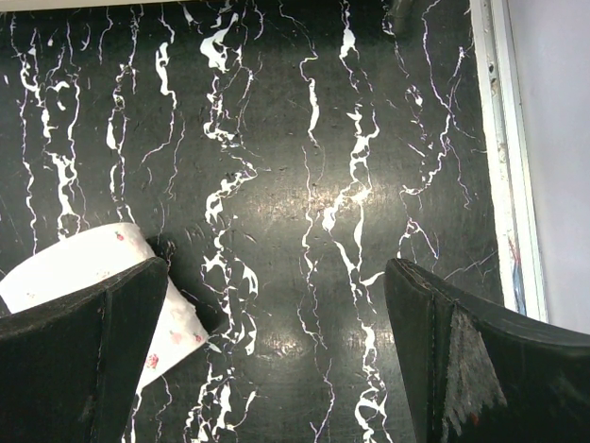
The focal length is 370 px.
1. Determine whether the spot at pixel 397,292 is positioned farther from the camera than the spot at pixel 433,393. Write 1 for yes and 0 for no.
1
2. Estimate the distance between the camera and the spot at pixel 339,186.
Maybe 13.0 inches.
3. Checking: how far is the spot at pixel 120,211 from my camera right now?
The depth is 13.9 inches.
